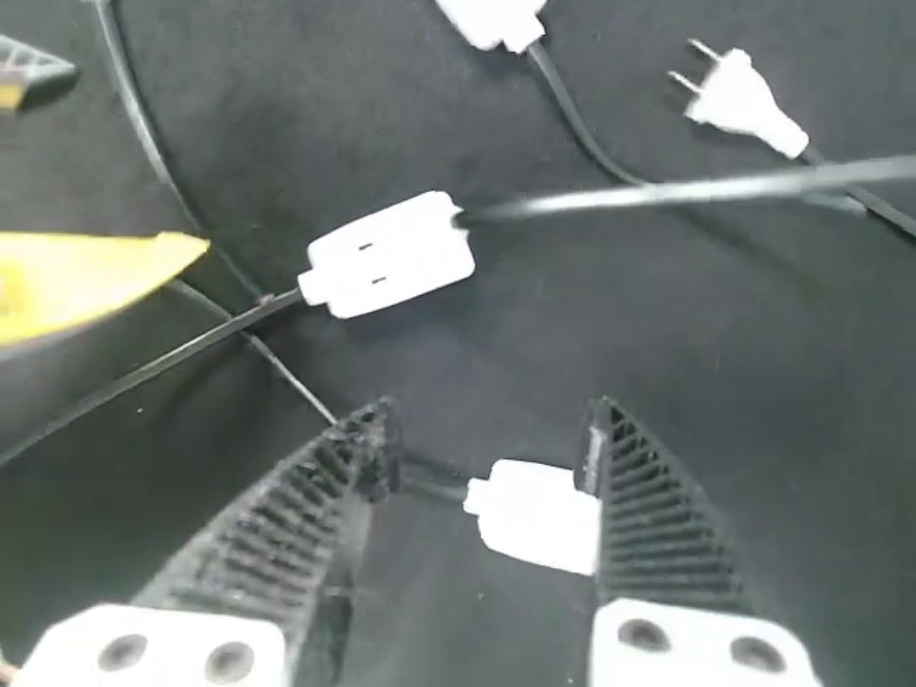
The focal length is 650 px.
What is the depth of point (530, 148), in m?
0.23
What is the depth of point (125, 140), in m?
0.23
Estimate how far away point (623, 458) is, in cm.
11.2
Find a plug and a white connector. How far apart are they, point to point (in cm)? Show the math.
Plug: pixel (733, 100), depth ≈ 22.3 cm
White connector: pixel (510, 29), depth ≈ 22.0 cm
Difference in the image plane ≈ 8.0 cm
Depth difference = 22.3 − 22.0 = 0.3 cm
Distance = √(difference in the image plane² + depth difference²) = √(8.0² + 0.3²) = 8.0 cm
